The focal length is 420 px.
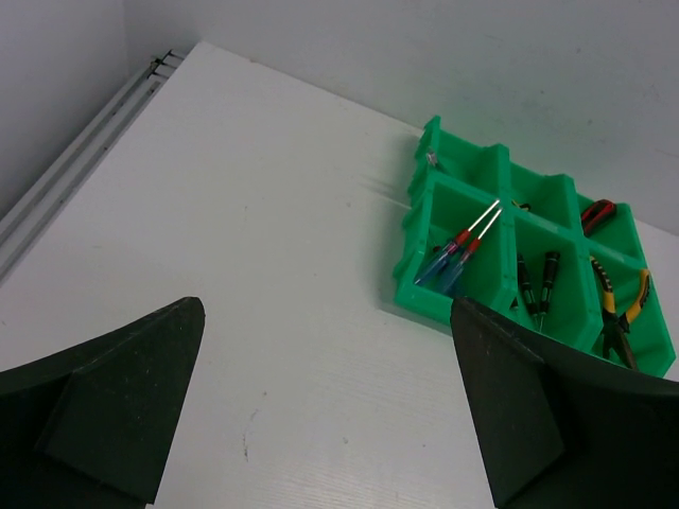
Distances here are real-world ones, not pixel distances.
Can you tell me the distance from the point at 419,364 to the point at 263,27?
0.553 meters

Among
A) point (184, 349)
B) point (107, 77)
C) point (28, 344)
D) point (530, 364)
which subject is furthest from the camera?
point (107, 77)

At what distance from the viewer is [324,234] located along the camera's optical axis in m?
0.531

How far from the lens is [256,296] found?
45.2 cm

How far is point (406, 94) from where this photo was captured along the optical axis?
0.690 metres

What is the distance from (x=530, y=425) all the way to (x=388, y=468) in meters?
0.353

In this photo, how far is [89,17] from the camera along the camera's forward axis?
563 millimetres

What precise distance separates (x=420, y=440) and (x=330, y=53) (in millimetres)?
574

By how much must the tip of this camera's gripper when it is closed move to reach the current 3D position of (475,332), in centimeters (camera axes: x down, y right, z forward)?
(0.5, 4.6, -2.6)

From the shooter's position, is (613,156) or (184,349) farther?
(613,156)

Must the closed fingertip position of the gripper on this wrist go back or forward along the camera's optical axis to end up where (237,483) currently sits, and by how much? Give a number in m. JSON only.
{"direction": "forward", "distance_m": 0.202}

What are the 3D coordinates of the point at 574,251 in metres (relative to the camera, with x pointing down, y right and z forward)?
(-0.011, 0.322, 0.570)

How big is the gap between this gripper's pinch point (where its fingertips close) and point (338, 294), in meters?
0.341

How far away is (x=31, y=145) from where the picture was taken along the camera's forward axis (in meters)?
0.523

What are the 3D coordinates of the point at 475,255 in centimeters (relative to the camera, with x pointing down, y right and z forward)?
(-0.7, 18.2, 56.5)

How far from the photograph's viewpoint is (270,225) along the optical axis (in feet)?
1.676

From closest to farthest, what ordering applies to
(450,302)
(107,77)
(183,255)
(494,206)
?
(183,255)
(450,302)
(494,206)
(107,77)

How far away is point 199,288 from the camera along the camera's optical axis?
1.428ft

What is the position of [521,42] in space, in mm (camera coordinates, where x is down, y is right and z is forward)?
(-319, 263, 602)

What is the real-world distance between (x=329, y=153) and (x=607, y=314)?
448mm

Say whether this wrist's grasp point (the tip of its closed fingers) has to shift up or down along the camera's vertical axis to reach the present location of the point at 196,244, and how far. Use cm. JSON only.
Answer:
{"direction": "up", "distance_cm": 3.4}

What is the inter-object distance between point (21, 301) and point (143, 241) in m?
0.121

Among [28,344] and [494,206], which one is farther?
[494,206]

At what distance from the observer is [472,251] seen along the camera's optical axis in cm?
53.8

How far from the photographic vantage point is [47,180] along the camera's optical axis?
18.40 inches

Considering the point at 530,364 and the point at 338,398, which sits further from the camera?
the point at 338,398

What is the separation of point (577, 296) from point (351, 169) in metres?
0.355
